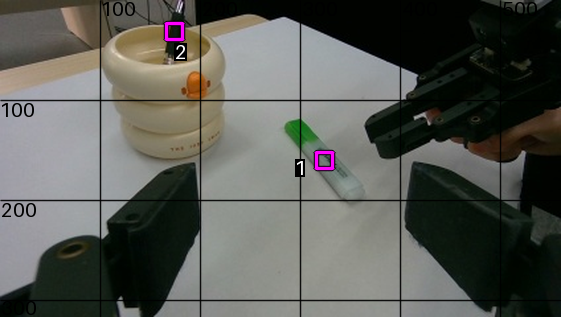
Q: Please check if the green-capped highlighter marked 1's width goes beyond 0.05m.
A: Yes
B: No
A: B: No
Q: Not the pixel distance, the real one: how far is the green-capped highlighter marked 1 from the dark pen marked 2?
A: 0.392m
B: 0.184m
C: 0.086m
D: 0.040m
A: B: 0.184m
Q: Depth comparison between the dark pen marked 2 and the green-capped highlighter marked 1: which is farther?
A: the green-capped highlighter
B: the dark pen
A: A: the green-capped highlighter
